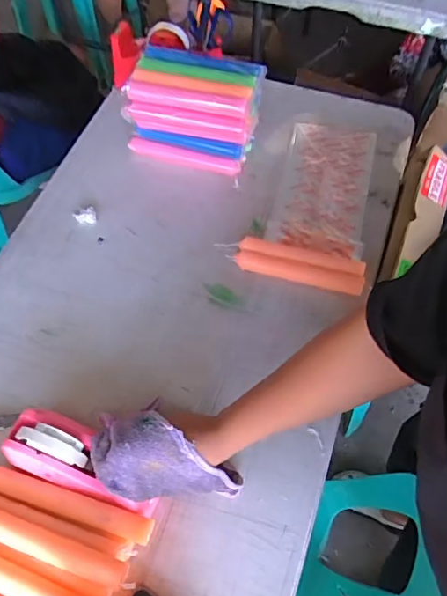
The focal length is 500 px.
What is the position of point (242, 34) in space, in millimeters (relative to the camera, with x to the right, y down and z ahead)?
(73, -969, 2046)

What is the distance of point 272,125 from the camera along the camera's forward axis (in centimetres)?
99.9

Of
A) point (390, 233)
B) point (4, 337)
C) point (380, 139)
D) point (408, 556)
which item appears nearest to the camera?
point (408, 556)

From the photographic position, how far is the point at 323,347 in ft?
1.502

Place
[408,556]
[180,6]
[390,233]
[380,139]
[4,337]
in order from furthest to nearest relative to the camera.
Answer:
1. [180,6]
2. [380,139]
3. [390,233]
4. [4,337]
5. [408,556]

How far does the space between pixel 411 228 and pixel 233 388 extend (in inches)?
15.49

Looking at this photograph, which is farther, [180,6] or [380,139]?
[180,6]

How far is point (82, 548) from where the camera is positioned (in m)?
0.486

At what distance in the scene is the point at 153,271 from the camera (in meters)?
0.803

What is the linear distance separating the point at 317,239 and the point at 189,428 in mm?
424

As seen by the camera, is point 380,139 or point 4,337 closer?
point 4,337

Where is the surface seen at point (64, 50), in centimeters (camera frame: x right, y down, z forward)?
(-44.3, -67.3, 151.4)

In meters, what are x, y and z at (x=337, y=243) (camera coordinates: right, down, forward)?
(0.184, -0.081, 0.819)

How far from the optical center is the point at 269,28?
80.21 inches

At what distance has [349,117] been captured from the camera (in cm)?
99.1

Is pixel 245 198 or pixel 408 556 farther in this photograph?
pixel 245 198

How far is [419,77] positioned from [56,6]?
131.2 cm

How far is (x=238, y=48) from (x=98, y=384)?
180.3 centimetres

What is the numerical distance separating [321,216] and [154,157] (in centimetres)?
31.5

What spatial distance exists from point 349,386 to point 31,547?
0.365 metres

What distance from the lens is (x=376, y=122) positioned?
988 millimetres

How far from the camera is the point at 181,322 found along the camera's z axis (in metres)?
0.749

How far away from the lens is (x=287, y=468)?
2.045 feet
